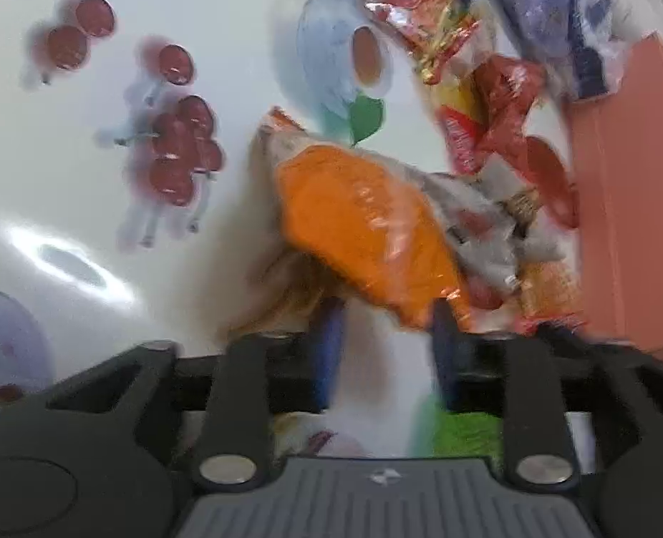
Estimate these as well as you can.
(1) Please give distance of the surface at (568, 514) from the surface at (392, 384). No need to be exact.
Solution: A string stretched from the surface at (568, 514) to the surface at (392, 384) would measure 173 mm.
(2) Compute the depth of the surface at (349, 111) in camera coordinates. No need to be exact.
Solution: The distance between the lens and the surface at (349, 111) is 267 mm.
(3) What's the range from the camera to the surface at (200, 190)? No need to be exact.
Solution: Along the camera's viewing axis, the surface at (200, 190) is 193 mm out.
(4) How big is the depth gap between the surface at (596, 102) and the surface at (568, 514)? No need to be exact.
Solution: Relative to the surface at (568, 514), the surface at (596, 102) is further back by 403 mm.
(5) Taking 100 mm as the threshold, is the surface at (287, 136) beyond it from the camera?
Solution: Yes
